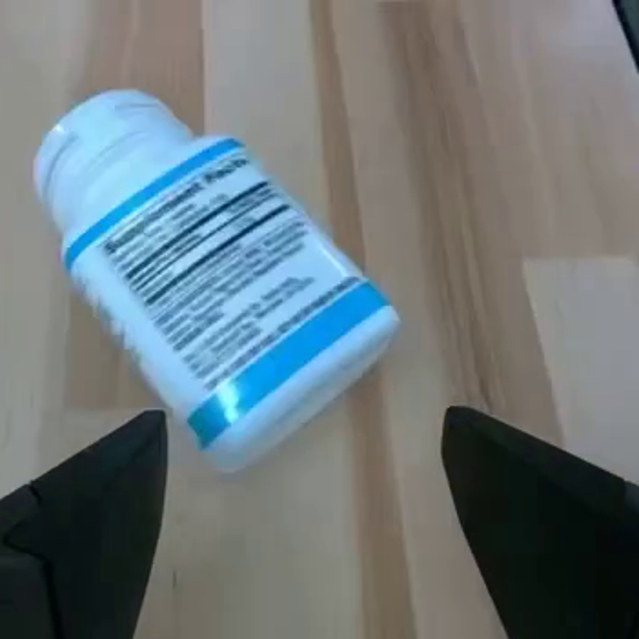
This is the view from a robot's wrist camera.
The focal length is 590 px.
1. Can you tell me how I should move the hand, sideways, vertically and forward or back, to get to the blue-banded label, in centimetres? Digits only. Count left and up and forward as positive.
1.8, 2.5, 1.2
